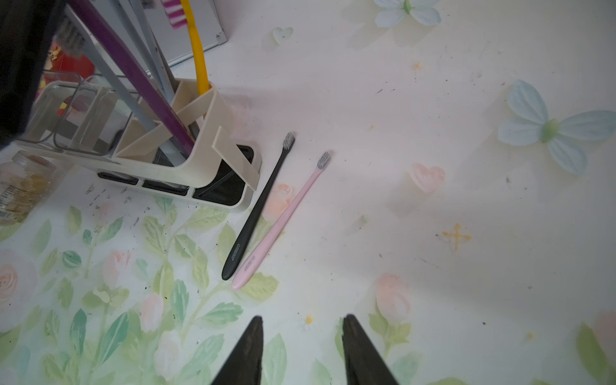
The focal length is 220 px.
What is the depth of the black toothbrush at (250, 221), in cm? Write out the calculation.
Physical size ≈ 18.4 cm
Opposite edges: (224, 279), (291, 133)
Size in the image = √((291 − 224)² + (279 − 133)²) = 161 px
Distance = focal length × physical size / size in the image = 220 × 18.4 / 161 = 25.1 cm
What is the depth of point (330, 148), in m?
0.278
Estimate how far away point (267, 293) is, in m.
0.240
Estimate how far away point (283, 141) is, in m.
0.291
